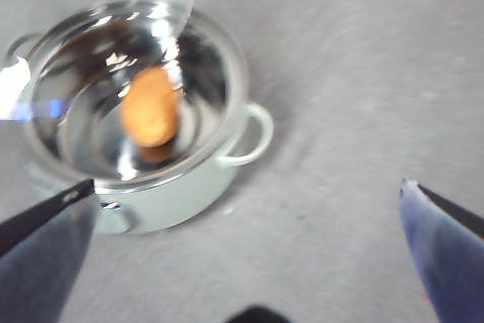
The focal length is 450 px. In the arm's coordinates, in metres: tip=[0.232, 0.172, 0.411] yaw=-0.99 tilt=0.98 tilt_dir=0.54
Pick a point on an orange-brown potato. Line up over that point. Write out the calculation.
Orange-brown potato: pixel (150, 107)
Spot straight below the gripper: below the image
Gap right in the image ≈ -0.088 m
Gap up in the image ≈ 0.218 m
Image right, in the arm's axes = (cos(yaw), sin(yaw)) = (cos(-0.99), sin(-0.99)) = (0.549, -0.836)
Image up, in the arm's axes = (-sin(yaw), cos(yaw)) = (0.836, 0.549)
Move = gap right * image right + gap up * image up = -0.088 * (0.549, -0.836) + 0.218 * (0.836, 0.549) = (0.134, 0.193) m
Target = tip + move = (0.232, 0.172) + (0.134, 0.193) = (0.366, 0.365) m
Distance to move = sqrt(0.134^2 + 0.193^2) = 0.235 m
Lined up already (within 0.02 m)? 0.235 >= 0.02, so no
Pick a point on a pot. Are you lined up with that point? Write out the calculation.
Pot: pixel (173, 200)
Spot straight below the gripper: below the image
Gap right in the image ≈ -0.054 m
Gap up in the image ≈ 0.123 m
Image right, in the arm's axes = (cos(yaw), sin(yaw)) = (cos(-0.99), sin(-0.99)) = (0.549, -0.836)
Image up, in the arm's axes = (-sin(yaw), cos(yaw)) = (0.836, 0.549)
Move = gap right * image right + gap up * image up = -0.054 * (0.549, -0.836) + 0.123 * (0.836, 0.549) = (0.073, 0.113) m
Target = tip + move = (0.232, 0.172) + (0.073, 0.113) = (0.305, 0.285) m
Distance to move = sqrt(0.073^2 + 0.113^2) = 0.135 m
Lined up (within 0.02 m)? 0.135 >= 0.02, so no
